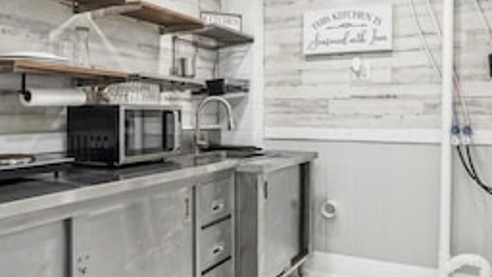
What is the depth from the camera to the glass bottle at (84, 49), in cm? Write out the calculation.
Edge pixels: (84, 27), (83, 65)
Real span parallel to the image plane ≈ 20.1 cm
Span in the image = √((84 - 83)² + (65 - 27)²) = 38 px
Focal length ≈ 500 px
Depth = focal length · real span / span in the image = 500 · 20.1 / 38 = 264.5 cm
